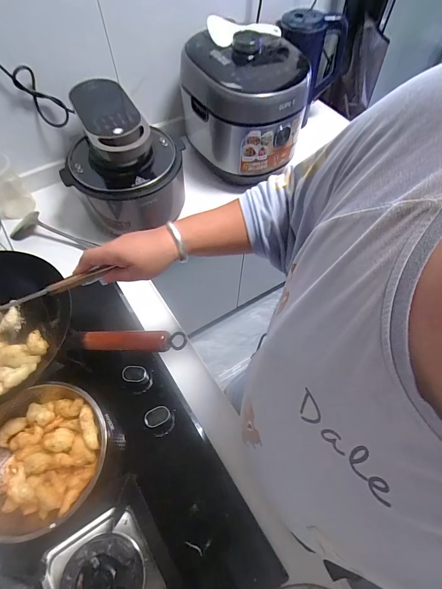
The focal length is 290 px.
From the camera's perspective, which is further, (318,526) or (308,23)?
(308,23)

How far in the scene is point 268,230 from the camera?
41.7cm

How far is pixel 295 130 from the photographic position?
824 mm

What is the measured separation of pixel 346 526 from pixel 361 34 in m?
1.287

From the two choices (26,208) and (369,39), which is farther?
(369,39)

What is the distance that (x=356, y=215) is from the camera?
0.224 meters

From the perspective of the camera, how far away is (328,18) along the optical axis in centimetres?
90.3

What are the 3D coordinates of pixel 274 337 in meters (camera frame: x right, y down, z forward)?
(0.052, 0.046, 0.284)

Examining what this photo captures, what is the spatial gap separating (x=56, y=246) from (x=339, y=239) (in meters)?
0.800

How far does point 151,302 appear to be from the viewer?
0.655 m

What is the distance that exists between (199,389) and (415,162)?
50.5 centimetres

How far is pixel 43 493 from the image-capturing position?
41.6 cm

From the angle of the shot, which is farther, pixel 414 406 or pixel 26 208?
pixel 26 208

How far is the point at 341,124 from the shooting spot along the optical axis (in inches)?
45.93

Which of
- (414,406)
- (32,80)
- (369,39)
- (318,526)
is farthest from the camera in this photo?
(369,39)

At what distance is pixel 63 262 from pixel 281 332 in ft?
2.423

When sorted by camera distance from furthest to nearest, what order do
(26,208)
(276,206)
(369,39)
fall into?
(369,39)
(26,208)
(276,206)

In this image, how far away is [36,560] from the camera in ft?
1.327

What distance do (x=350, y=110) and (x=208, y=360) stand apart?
1.182 meters

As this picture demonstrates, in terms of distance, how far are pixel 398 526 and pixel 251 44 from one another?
945mm

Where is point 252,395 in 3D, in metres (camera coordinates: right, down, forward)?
(0.039, 0.130, 0.350)

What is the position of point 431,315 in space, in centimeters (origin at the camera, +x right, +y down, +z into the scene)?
(12.5, 1.4, 17.6)

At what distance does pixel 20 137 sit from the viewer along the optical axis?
0.870 m
